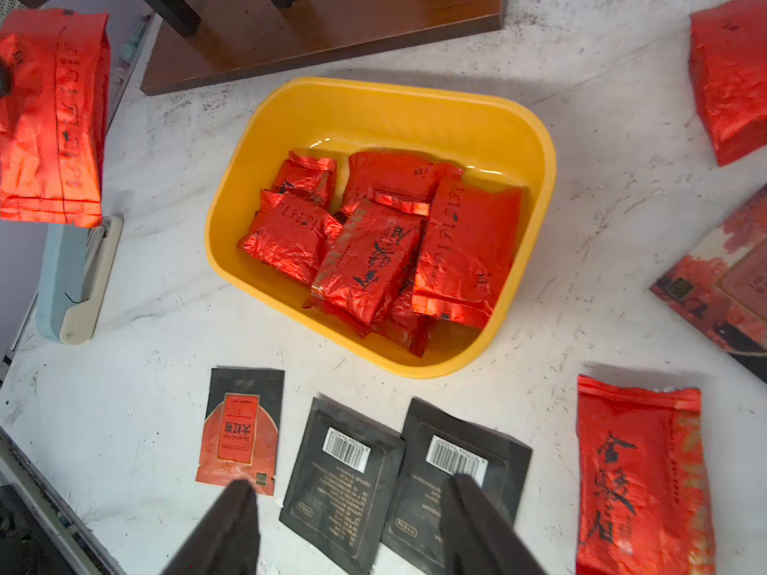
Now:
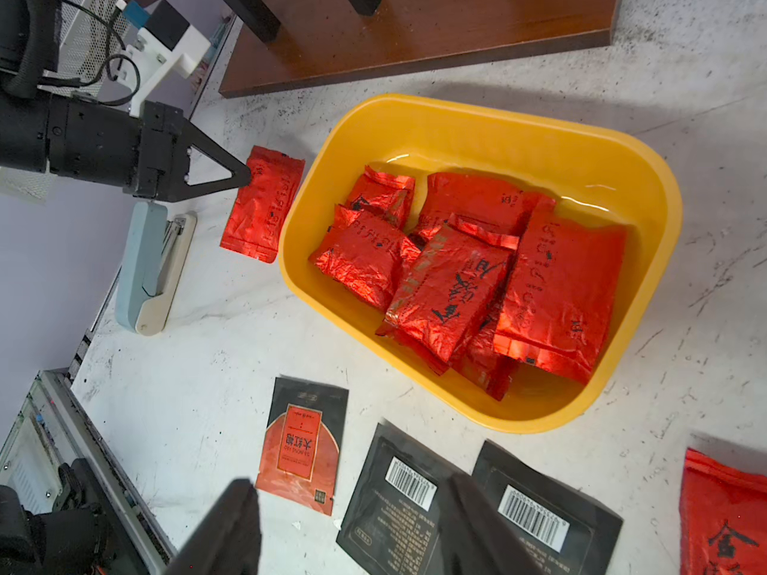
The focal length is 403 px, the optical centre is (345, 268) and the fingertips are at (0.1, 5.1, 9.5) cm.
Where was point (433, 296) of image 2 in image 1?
[354, 265]
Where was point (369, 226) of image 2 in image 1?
[293, 206]
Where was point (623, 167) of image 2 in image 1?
[511, 132]
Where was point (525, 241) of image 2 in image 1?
[434, 207]
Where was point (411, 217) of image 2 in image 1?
[335, 198]
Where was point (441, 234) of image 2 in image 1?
[360, 207]
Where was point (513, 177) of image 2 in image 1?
[425, 152]
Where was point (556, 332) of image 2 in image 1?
[465, 286]
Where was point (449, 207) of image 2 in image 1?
[367, 183]
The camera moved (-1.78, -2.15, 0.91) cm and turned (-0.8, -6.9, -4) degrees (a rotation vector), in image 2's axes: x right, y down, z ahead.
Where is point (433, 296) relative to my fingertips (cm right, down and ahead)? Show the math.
Match in image 1: (354, 265)
Lens distortion: small
With the camera's turn undone = (354, 265) rotated by (0.8, 6.9, 4) degrees = (403, 262)
Parallax in y = 262 - 296 = -34 px
Pixels from centre = 262 - 268 = -6 px
Depth = (focal length * move down - pixels from centre * move ahead) / parallax = (403 * (-2.15) - (-6) * 0.91) / (-34) = (-866.45 - (-5.46)) / (-34) = -860.99 / (-34) = 25.3 cm
Right of the camera ~ 5.5 cm
Down from the camera ~ 1.6 cm
From the fingertips = (right, down, depth) - fingertips = (5.5, 1.6, 25.3) - (0.1, 5.1, 9.5) = (5.4, -3.5, 15.8) cm
Between the fingers? no
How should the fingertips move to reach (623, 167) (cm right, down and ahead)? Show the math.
Match in image 1: (511, 132)
Lens distortion: small
With the camera's turn undone = (511, 132) rotated by (0.8, 6.9, 4) degrees = (582, 132)
Parallax in x = 582 - 623 = -41 px
Pixels from centre = 582 - 345 = 237 px
Depth = (focal length * move right - pixels from centre * move ahead) / parallax = (403 * (-1.78) - 237 * 0.91) / (-41) = (-717.34 - 215.67) / (-41) = -933.01 / (-41) = 22.8 cm
Right of the camera ~ 15.7 cm
Down from the camera ~ -5.3 cm
From the fingertips = (right, down, depth) - fingertips = (15.7, -5.3, 22.8) - (0.1, 5.1, 9.5) = (15.6, -10.4, 13.3) cm
Between the fingers? no
